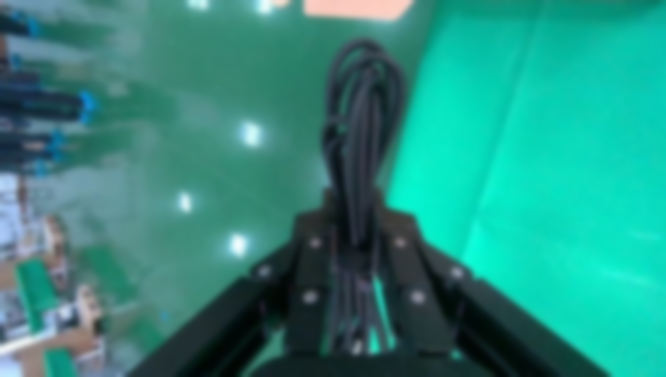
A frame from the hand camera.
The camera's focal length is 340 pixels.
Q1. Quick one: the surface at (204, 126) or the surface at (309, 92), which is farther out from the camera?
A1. The surface at (204, 126).

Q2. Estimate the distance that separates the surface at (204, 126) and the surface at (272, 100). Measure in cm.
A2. 22.5 cm.

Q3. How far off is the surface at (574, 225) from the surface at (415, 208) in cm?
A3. 16.7 cm.

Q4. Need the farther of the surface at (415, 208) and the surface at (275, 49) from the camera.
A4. The surface at (275, 49).

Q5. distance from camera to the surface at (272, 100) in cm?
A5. 56.9 cm.

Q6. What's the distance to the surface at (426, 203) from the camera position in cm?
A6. 41.9 cm.

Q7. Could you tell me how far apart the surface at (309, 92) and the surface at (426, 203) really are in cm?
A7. 23.9 cm.

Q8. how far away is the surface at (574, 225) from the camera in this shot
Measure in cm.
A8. 32.3 cm.

